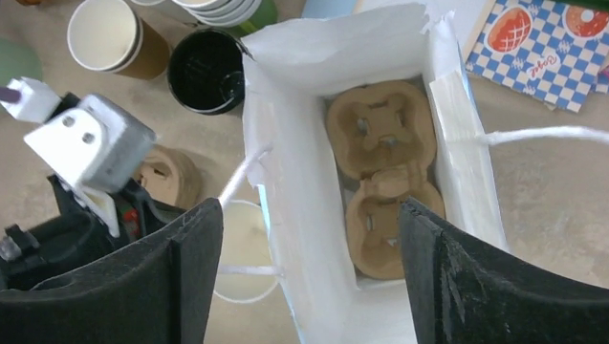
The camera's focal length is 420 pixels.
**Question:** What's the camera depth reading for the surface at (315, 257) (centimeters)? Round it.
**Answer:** 32

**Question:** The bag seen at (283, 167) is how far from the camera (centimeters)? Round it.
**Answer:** 29

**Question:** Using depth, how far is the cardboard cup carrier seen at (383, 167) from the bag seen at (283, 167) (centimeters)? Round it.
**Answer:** 19

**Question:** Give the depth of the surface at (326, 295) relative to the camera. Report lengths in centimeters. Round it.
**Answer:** 32

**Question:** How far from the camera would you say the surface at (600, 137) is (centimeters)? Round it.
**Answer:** 45

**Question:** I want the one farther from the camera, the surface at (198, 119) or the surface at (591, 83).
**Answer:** surface at (198, 119)

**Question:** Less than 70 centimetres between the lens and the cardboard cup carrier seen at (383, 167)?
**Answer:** yes

